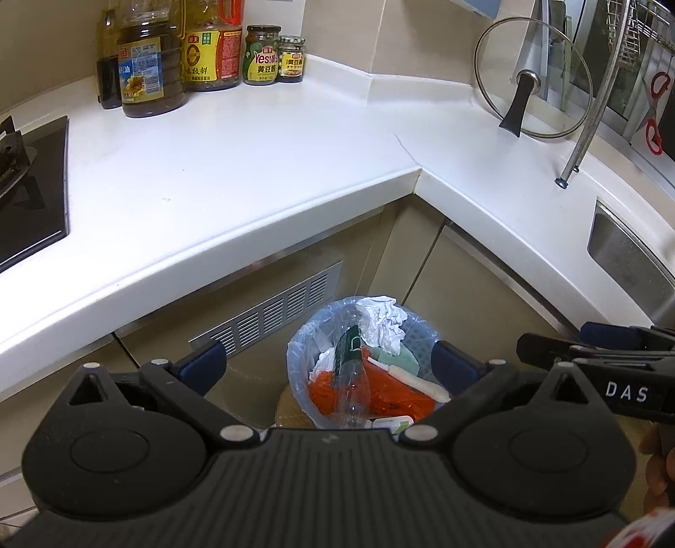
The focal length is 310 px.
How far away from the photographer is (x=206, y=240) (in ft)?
0.751

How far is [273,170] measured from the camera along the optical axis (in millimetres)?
310

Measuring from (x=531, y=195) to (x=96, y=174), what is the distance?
1.917ft

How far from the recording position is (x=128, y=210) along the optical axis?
24.0 cm

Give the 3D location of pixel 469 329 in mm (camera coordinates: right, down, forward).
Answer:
(218, 95, 450)

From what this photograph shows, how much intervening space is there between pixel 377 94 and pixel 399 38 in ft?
0.395

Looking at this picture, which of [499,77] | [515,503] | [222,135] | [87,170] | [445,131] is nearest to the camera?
[515,503]

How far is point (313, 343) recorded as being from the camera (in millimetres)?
450

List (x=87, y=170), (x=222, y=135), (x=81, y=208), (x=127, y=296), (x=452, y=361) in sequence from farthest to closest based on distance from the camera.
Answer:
1. (x=222, y=135)
2. (x=87, y=170)
3. (x=81, y=208)
4. (x=127, y=296)
5. (x=452, y=361)

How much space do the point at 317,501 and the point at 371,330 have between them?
1.556ft

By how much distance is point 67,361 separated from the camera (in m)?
0.175

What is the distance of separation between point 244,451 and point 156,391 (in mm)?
36

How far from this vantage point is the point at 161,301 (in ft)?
0.713

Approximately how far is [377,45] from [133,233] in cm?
48.1

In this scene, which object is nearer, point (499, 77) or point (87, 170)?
point (87, 170)

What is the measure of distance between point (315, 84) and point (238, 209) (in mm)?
441

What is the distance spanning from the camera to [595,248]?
0.346m

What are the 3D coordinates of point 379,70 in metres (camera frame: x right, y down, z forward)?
(0.090, -0.355, 0.477)

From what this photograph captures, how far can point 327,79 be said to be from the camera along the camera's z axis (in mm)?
536

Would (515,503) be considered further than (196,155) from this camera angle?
No

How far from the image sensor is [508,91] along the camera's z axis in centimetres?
66.4

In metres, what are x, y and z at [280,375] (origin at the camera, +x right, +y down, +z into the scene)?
(-0.079, 0.172, 0.482)
